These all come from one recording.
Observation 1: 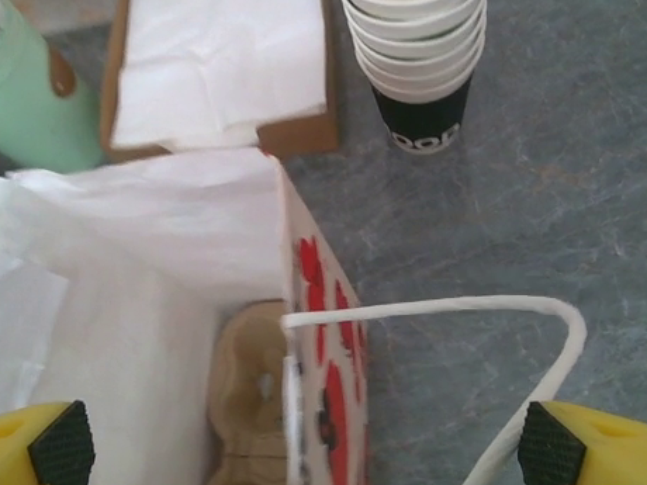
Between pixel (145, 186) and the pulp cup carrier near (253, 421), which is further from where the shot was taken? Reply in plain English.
In this photo, of the pulp cup carrier near (253, 421) and pixel (145, 186), the more distant one is the pulp cup carrier near (253, 421).
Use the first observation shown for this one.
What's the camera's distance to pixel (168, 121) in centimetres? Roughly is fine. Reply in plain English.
The z-distance from the camera to pixel (168, 121) is 48 centimetres.
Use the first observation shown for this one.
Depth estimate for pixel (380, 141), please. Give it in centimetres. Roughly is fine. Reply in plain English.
Looking through the camera, pixel (380, 141) is about 48 centimetres away.
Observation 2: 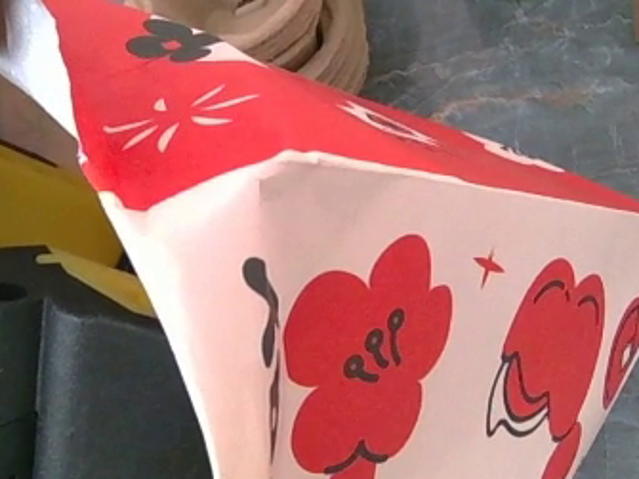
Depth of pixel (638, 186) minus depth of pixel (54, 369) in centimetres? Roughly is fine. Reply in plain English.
Pixel (638, 186) is farther from the camera than pixel (54, 369) by 25 centimetres.
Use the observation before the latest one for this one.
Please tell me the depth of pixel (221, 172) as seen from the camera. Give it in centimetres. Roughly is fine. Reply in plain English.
Pixel (221, 172) appears at a camera distance of 21 centimetres.
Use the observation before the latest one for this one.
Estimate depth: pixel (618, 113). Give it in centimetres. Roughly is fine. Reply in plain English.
Pixel (618, 113) appears at a camera distance of 45 centimetres.
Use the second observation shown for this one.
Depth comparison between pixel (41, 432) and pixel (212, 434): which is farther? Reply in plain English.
Of pixel (41, 432) and pixel (212, 434), the one farther from the camera is pixel (41, 432).
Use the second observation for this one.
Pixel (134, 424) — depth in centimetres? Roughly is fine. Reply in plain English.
Pixel (134, 424) appears at a camera distance of 12 centimetres.
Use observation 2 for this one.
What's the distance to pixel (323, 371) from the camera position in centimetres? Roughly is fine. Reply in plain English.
The z-distance from the camera to pixel (323, 371) is 11 centimetres.
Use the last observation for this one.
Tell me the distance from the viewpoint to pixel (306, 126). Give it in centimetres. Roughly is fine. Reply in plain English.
Along the camera's viewing axis, pixel (306, 126) is 10 centimetres out.
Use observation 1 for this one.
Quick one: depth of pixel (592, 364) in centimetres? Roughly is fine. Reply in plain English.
Looking through the camera, pixel (592, 364) is about 39 centimetres away.
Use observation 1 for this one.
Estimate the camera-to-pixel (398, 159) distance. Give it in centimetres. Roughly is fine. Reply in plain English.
Seen from the camera, pixel (398, 159) lies at a depth of 47 centimetres.
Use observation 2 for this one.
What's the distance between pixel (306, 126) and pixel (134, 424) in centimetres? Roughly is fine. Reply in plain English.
The direct distance between pixel (306, 126) and pixel (134, 424) works out to 6 centimetres.
